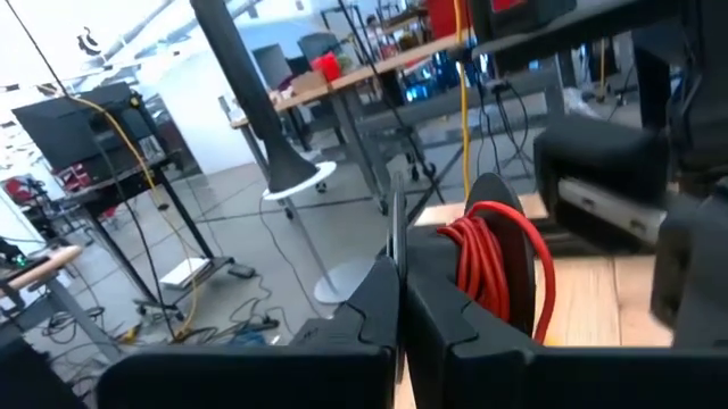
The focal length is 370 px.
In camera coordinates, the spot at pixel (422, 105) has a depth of 7 ft.
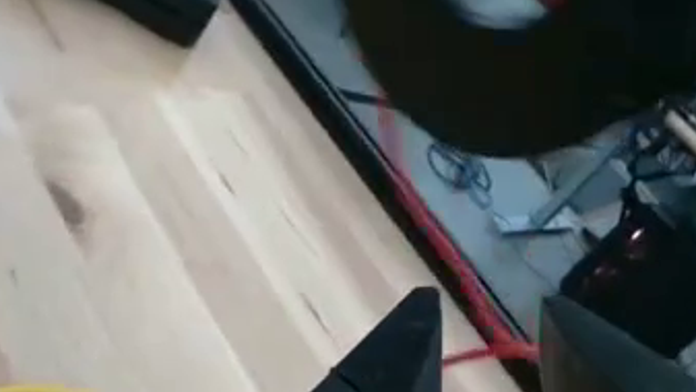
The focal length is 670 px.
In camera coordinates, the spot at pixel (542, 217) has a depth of 9 ft.
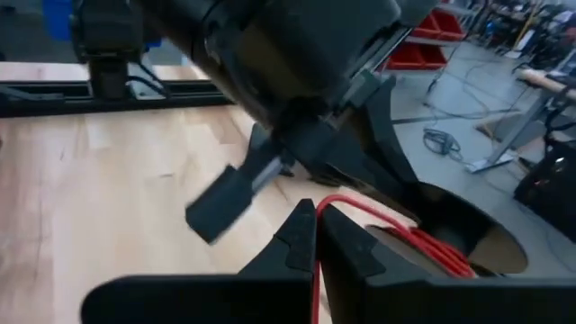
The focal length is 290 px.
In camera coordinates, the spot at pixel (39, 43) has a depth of 6 ft.
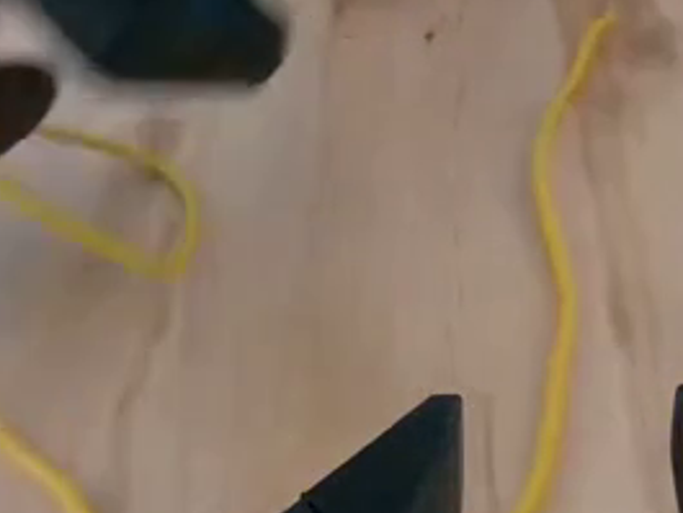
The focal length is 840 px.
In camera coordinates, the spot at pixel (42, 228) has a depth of 1 ft.
